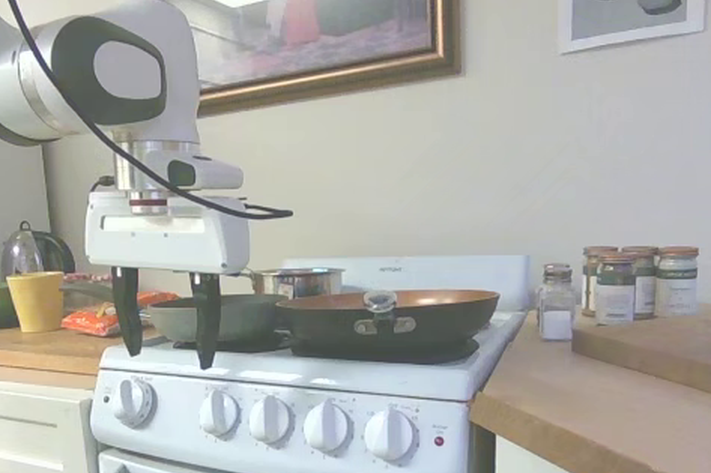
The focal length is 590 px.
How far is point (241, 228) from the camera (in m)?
0.57
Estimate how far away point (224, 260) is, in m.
0.56
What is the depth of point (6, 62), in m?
0.50
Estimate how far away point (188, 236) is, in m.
0.57
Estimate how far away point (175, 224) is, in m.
0.58
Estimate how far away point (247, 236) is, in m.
0.58
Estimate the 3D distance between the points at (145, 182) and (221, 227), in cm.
8.8
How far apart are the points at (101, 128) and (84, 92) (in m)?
0.04
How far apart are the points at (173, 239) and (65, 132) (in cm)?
13.6
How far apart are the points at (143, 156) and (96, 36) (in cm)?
11.5
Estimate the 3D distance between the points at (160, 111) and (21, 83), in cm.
11.5
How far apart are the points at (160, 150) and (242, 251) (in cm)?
12.2
